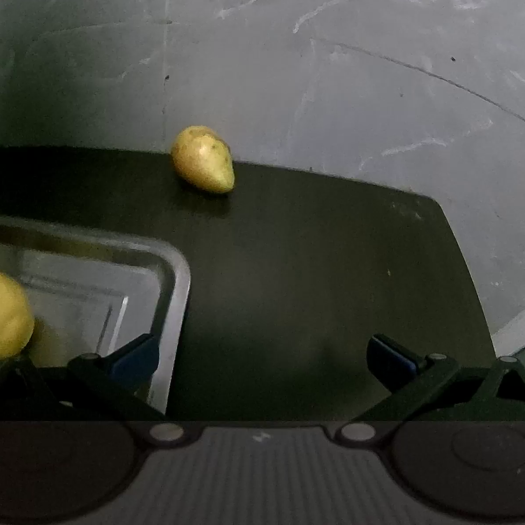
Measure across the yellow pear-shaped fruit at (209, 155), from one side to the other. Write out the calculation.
Real span ≈ 4.7 cm
Edge pixels: (191, 185), (220, 137)
Apparent span = √((220 - 191)² + (185 - 137)²) = 56 px
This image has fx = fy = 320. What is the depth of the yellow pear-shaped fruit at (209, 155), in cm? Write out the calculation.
Distance = focal length × real span / apparent span = 320 × 4.7 / 56 = 26.9 cm
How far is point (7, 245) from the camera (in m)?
0.209
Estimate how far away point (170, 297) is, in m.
0.204
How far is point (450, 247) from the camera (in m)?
0.296
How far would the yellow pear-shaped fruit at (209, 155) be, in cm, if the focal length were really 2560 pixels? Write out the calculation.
Distance = focal length × real span / apparent span = 2560 × 4.7 / 56 = 214.9 cm
